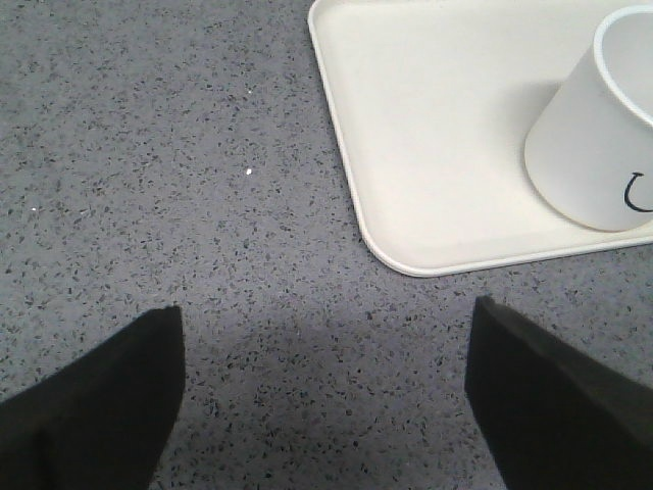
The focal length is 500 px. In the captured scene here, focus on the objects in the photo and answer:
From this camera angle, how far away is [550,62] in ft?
1.16

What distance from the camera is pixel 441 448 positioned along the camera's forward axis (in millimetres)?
231

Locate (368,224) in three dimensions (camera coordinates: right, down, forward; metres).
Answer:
(0.023, 0.001, 0.278)

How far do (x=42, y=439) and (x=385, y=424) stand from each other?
0.19 meters

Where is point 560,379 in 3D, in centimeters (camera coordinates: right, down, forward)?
(3.6, 2.5, 7.9)

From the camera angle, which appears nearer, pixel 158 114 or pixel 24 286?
pixel 24 286

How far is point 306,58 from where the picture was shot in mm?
335

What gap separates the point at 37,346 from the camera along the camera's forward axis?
233mm

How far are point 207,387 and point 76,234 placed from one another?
106 mm

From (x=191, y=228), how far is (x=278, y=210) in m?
0.05

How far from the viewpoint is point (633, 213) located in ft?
0.89

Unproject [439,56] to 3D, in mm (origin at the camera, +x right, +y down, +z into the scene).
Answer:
(77, -114, 347)

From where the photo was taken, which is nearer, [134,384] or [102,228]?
[134,384]

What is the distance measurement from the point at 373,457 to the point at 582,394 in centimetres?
17.4

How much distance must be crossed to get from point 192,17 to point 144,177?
0.13 meters

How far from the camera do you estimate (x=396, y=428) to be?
23.3cm

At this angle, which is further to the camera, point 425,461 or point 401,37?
point 401,37

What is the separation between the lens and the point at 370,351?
9.78 inches

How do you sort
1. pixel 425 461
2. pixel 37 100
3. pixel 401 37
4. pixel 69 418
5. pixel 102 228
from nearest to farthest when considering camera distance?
pixel 69 418
pixel 425 461
pixel 102 228
pixel 37 100
pixel 401 37

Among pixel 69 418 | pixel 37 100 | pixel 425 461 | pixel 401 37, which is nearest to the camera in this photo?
pixel 69 418

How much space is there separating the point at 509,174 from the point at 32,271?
269mm

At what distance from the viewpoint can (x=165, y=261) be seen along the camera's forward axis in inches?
10.17

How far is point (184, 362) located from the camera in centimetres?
10.9
